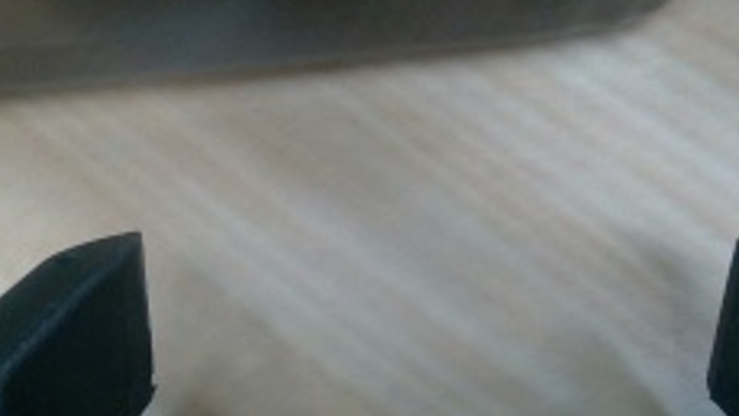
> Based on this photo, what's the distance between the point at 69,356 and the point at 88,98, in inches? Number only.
3
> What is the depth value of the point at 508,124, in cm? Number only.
13
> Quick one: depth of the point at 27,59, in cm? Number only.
14
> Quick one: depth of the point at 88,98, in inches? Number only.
5
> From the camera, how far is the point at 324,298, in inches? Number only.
5
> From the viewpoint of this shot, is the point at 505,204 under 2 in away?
No.
